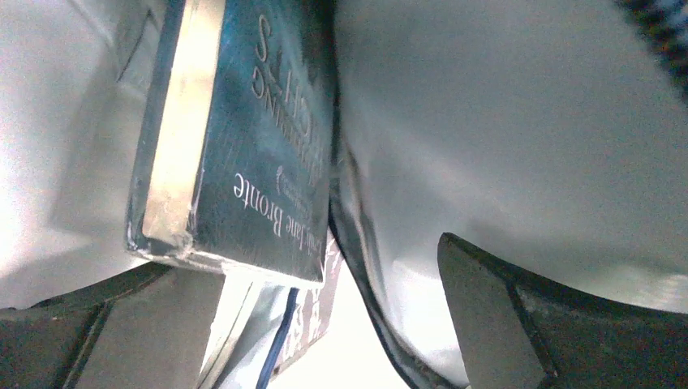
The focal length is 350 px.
- Would the spot at (526, 352) be more than 20 cm from the camera in this shot? Answer in JSON.
- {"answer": false}
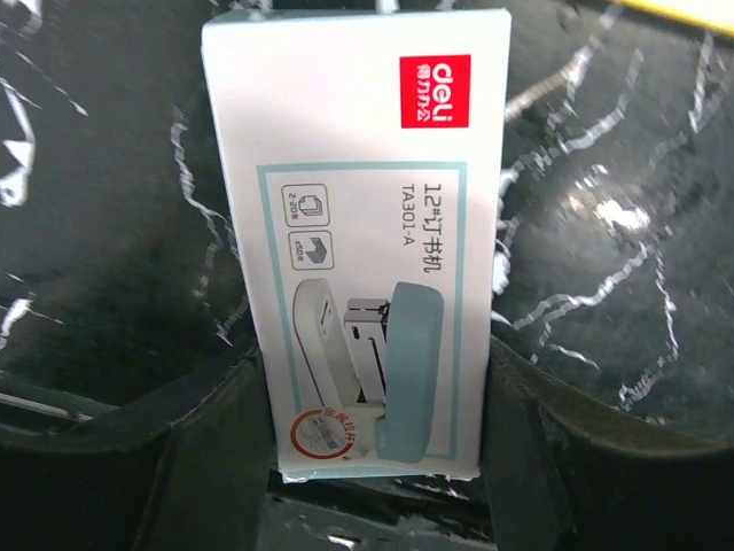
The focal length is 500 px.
- Would the spot at (397, 490) be more than 25 cm from the camera in this shot? Answer in JSON.
- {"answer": false}
